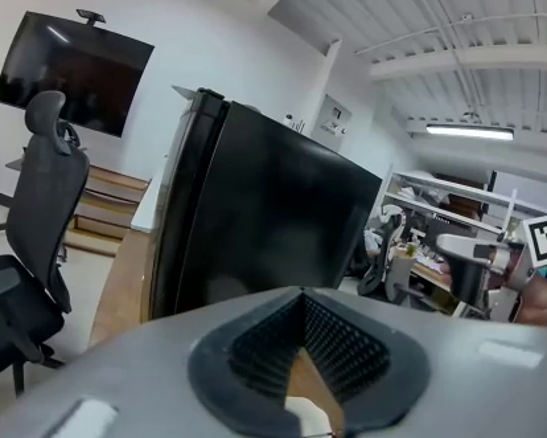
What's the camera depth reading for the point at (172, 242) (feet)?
0.8
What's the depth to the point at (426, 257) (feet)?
6.3
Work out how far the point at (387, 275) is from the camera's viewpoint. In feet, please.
4.8
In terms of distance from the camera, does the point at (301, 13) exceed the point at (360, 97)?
no
